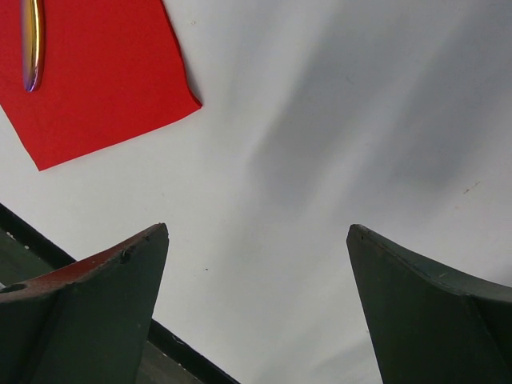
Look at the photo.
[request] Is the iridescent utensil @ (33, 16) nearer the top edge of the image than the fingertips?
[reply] Yes.
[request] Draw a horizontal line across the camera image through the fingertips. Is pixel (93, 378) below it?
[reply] Yes.
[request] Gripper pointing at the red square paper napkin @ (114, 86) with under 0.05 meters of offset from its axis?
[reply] No
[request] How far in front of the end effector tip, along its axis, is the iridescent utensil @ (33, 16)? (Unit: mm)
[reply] Still 153 millimeters.
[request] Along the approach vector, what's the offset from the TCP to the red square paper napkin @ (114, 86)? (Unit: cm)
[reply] 11.6 centimeters or so.
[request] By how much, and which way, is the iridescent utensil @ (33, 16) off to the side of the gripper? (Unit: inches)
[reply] 6.2 inches to the left, approximately.
